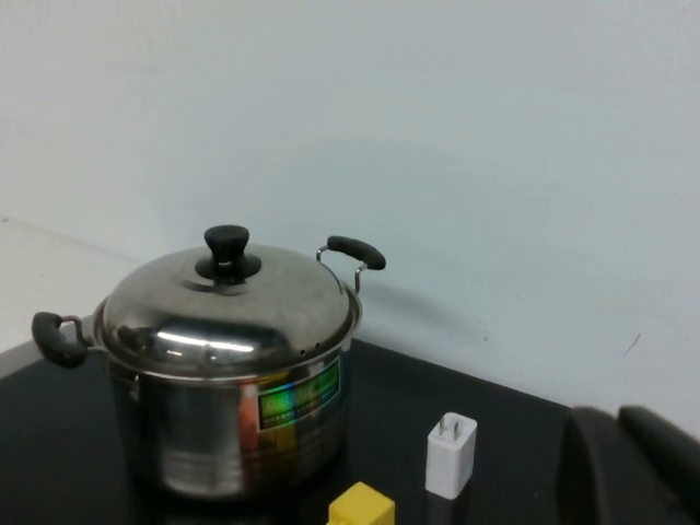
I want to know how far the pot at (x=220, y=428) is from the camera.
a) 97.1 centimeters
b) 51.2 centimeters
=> b) 51.2 centimeters
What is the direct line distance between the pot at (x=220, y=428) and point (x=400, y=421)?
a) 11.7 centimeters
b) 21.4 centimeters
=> b) 21.4 centimeters
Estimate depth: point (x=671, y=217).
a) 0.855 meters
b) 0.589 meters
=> b) 0.589 meters
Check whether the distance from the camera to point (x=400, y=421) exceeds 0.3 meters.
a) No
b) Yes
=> b) Yes
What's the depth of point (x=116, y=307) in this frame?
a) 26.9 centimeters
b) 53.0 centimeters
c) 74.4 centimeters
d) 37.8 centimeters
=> b) 53.0 centimeters
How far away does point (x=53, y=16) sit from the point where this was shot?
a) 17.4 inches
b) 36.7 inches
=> b) 36.7 inches
